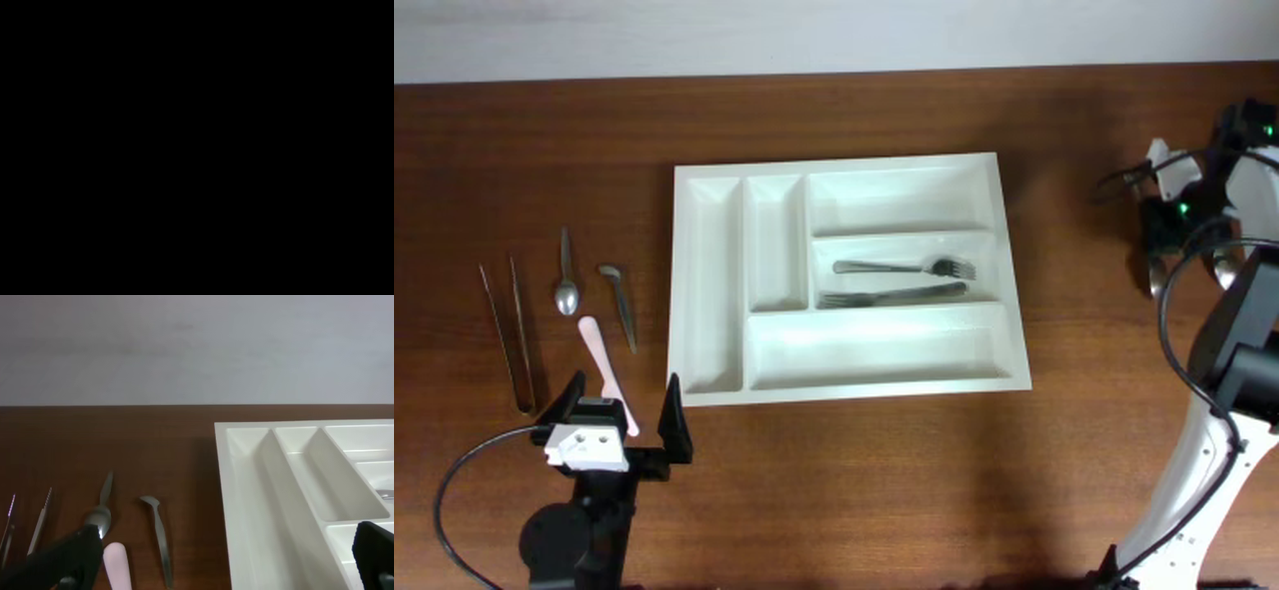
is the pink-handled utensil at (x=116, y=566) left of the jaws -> Yep.
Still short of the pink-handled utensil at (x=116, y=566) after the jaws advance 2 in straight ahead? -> Yep.
